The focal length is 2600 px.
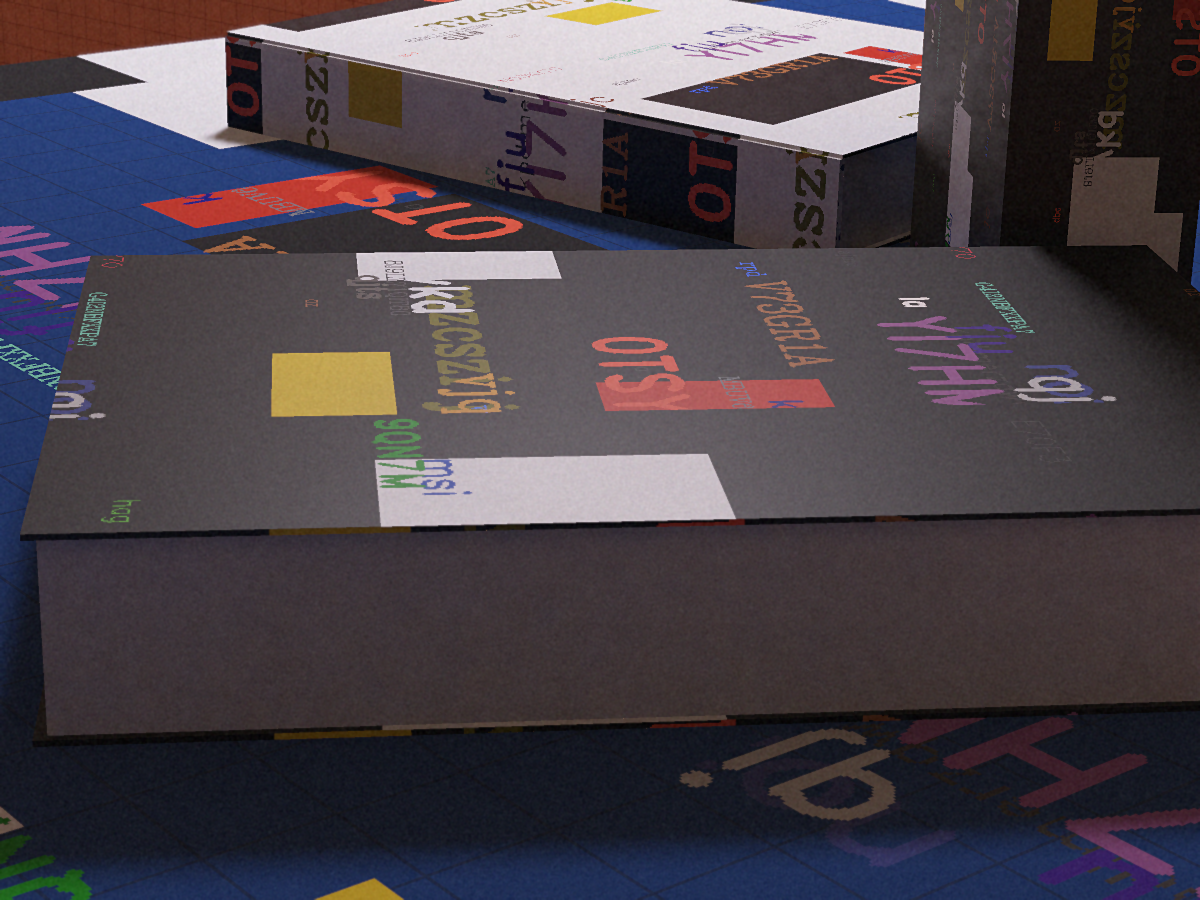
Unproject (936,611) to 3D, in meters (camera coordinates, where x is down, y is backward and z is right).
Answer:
(0.024, -0.381, 0.049)

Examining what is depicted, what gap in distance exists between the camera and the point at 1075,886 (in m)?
0.340

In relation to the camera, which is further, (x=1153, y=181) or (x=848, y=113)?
(x=848, y=113)

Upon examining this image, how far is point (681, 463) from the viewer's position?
392mm

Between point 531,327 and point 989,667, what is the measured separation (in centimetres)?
11.1

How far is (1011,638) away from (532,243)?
264 mm

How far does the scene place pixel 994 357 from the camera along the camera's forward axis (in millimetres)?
443

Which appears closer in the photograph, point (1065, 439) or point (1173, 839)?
point (1173, 839)

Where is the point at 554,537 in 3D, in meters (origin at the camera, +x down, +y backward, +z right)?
(0.012, -0.370, -0.006)

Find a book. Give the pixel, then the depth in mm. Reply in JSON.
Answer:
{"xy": [611, 108], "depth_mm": 643}

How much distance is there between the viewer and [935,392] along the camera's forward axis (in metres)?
0.425

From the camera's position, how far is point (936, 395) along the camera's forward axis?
0.424 m

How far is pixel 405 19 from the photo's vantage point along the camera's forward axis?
2.443 ft

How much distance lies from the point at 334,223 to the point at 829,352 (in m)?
0.224

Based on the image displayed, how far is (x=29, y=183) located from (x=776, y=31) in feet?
0.708

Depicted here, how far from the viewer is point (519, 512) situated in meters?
0.371

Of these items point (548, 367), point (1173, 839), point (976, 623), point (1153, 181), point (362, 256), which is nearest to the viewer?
point (1173, 839)

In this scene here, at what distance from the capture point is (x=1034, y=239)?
0.530 meters
